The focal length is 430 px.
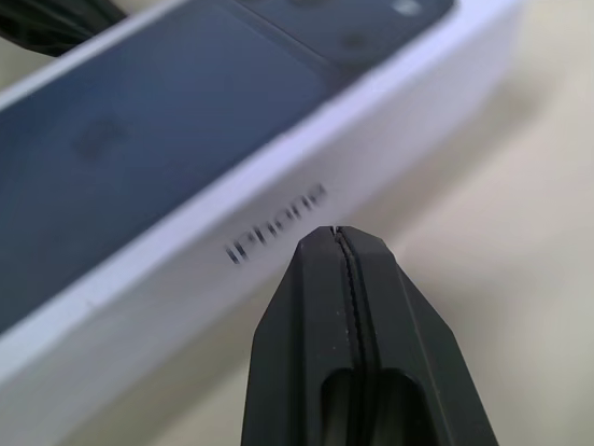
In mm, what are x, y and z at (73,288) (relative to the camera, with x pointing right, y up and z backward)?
(-44, -13, -84)

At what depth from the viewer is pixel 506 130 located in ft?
0.395

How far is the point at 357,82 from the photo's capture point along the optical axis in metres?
0.096

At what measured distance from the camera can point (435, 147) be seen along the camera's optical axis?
0.121 m

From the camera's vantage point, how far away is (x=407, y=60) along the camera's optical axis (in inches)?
3.83

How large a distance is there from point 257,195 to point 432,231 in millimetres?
51

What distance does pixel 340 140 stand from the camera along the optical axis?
9.3cm

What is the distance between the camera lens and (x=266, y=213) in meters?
0.092

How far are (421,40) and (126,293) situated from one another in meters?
0.086

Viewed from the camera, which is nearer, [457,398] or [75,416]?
[457,398]

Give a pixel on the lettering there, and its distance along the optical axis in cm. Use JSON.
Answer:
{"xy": [276, 236], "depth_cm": 9.7}

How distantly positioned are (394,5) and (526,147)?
53 mm

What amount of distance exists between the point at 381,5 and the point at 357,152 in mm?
41

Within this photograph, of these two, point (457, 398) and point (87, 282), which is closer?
point (457, 398)

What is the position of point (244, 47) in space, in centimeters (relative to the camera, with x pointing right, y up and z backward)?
(-1.4, 4.6, -10.9)

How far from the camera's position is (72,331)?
0.266 feet

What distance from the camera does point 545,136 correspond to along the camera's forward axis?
117 mm

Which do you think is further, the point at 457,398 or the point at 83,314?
the point at 83,314
